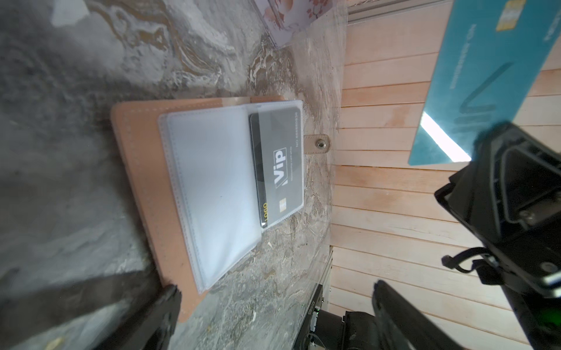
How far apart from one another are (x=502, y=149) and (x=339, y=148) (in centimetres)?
57.8

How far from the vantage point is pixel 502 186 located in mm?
131

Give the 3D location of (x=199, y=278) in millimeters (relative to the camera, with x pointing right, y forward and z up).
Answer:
(-42, 110, -51)

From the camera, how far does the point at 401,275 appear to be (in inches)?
25.72

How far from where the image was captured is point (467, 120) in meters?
0.12

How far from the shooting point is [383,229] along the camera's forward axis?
0.66 metres

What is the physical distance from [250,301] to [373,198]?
1.960ft

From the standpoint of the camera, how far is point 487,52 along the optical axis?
100 millimetres

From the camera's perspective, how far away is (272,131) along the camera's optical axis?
0.492 feet

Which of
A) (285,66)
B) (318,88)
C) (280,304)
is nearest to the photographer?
(285,66)

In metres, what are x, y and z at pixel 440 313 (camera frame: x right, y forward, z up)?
(0.526, 0.621, -0.393)

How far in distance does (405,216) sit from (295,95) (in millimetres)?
590

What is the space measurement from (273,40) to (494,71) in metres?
0.15

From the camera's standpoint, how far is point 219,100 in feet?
0.37

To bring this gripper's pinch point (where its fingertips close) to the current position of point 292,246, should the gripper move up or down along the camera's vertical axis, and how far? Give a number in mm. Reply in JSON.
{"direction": "down", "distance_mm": 40}

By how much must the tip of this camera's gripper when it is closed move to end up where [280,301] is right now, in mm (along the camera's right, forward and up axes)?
(8, 167, -100)

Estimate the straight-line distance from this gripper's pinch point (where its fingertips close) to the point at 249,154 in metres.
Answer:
0.08

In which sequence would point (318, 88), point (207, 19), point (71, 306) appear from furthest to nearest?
point (318, 88) > point (207, 19) > point (71, 306)

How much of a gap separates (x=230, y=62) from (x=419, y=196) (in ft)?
2.27

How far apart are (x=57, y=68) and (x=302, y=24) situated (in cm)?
17.5

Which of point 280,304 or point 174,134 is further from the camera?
point 280,304

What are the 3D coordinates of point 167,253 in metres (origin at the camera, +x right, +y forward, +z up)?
(-0.050, 0.091, -0.031)

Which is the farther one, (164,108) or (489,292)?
(489,292)

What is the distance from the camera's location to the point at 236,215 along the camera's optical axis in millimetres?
129

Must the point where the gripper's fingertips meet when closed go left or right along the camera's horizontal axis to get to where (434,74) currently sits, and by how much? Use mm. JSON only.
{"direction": "right", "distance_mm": 87}

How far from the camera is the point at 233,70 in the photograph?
13.6cm

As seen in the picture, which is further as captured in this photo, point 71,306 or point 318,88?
point 318,88
